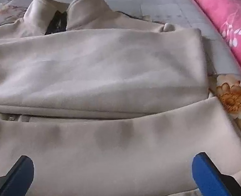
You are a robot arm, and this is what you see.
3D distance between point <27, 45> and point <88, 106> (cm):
17.7
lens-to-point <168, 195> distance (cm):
14.7
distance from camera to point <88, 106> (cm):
20.4
